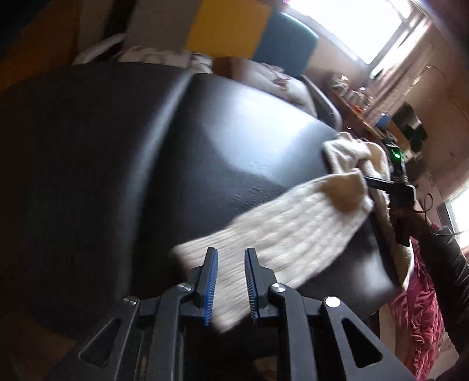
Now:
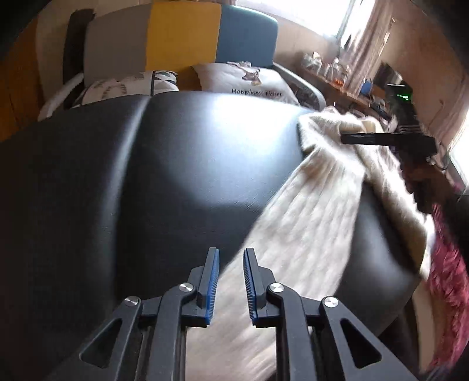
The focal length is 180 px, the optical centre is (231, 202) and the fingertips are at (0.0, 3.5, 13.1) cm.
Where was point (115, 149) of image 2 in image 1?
[156, 108]
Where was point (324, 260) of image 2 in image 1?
[317, 266]
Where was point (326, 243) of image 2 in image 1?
[322, 250]
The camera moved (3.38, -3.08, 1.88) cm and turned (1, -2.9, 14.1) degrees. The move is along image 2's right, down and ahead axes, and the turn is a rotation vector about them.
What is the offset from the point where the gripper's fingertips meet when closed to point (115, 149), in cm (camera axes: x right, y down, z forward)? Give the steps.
Match in image 1: (156, 108)
Lens distortion: too large to triangulate
Depth by eye ~ 22.5 cm
Right of the camera ~ -17.8 cm
Down from the camera ~ -8.1 cm
Offset = (right, down, depth) - fingertips = (-17.8, -8.1, 22.5) - (0.0, 3.5, 13.1) = (-17.8, -11.6, 9.4) cm
Between the fingers? no
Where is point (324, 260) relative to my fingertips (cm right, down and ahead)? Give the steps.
Match in image 1: (317, 266)
Lens distortion: too large to triangulate
Depth by eye ~ 18.2 cm
Right of the camera ~ 10.9 cm
Down from the camera ~ 6.7 cm
Offset = (right, down, depth) - fingertips = (10.9, 6.7, 18.2) - (0.0, 3.5, 13.1) = (10.9, 3.2, 5.1) cm
Between the fingers? no
